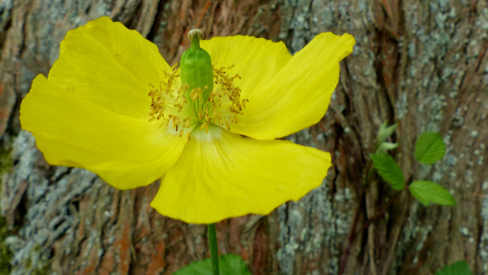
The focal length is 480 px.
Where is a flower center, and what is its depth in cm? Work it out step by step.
Position in the image: (194, 102)
Edges: (149, 106), (246, 99)
Size in the image = sqrt((246 - 149)^2 + (106 - 99)^2) = 97 px
Real size ≈ 2.2 cm
Depth = focal length * real size / size in the image = 480 * 2.2 / 97 = 10.9 cm
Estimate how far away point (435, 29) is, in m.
0.16
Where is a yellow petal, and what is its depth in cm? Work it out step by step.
Position in the image: (237, 176)
Edges: (159, 190), (329, 161)
Size in the image = sqrt((329 - 159)^2 + (190 - 161)^2) = 172 px
Real size ≈ 3.2 cm
Depth = focal length * real size / size in the image = 480 * 3.2 / 172 = 8.9 cm
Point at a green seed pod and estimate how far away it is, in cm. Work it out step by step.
Position in the image: (197, 67)
Edges: (192, 30), (201, 101)
Size in the image = sqrt((201 - 192)^2 + (101 - 30)^2) = 72 px
Real size ≈ 1.5 cm
Depth = focal length * real size / size in the image = 480 * 1.5 / 72 = 10.0 cm
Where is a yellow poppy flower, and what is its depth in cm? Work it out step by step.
Position in the image: (184, 137)
Edges: (23, 104), (317, 121)
Size in the image = sqrt((317 - 23)^2 + (121 - 104)^2) = 294 px
Real size ≈ 6.2 cm
Depth = focal length * real size / size in the image = 480 * 6.2 / 294 = 10.1 cm
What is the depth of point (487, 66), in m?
0.15
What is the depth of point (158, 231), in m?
0.14
